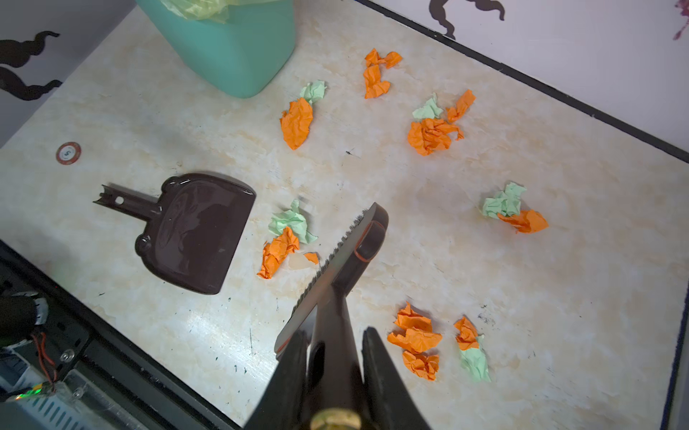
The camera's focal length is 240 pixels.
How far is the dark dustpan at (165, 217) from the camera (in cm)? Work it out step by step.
True size ≈ 24.0 cm
Edge pixels: (101, 193), (237, 245)
Size in the image = sqrt((237 - 101)^2 + (245 - 193)^2) = 146 px
Depth = focal length * true size / size in the image = 240 * 24.0 / 146 = 39.5 cm
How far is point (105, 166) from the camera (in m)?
0.422
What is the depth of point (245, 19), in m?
0.324
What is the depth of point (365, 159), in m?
0.427
